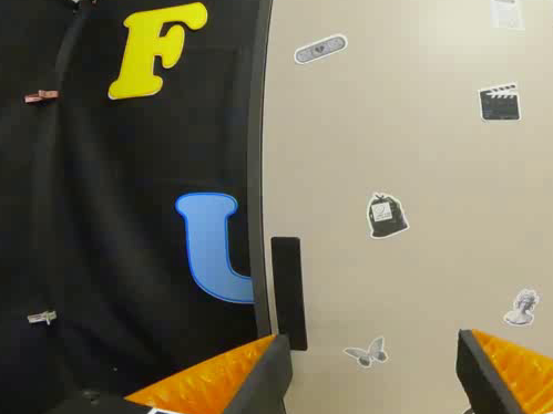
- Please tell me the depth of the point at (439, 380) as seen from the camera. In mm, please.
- Approx. 345mm
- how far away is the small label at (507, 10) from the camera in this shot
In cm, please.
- Approx. 28.6cm
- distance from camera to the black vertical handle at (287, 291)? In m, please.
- Approx. 0.393m
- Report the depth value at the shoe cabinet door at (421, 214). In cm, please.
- Approx. 33.7cm
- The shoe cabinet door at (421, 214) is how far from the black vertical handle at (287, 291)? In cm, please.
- Approx. 17.4cm
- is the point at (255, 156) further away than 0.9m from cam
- No
